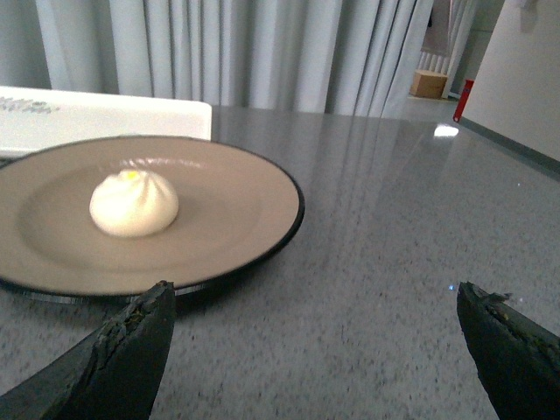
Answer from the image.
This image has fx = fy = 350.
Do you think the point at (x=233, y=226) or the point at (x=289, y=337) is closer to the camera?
the point at (x=289, y=337)
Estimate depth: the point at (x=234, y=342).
22.9 centimetres
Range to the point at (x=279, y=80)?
67.7 centimetres
